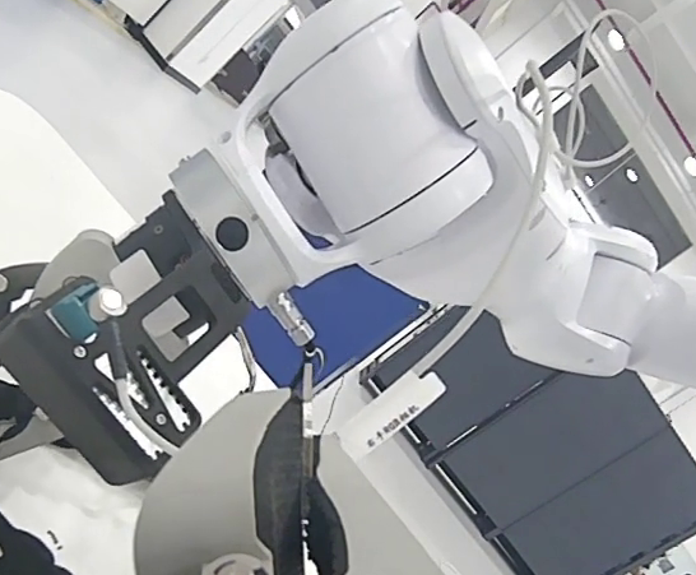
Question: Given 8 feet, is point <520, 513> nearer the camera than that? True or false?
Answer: False

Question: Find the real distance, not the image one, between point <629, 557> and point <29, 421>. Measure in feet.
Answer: 13.5

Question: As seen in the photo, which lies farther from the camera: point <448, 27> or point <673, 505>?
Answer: point <673, 505>

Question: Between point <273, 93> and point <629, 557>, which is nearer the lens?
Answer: point <273, 93>

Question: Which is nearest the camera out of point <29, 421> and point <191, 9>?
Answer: point <29, 421>

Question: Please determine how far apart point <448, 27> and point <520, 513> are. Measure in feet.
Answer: 12.6

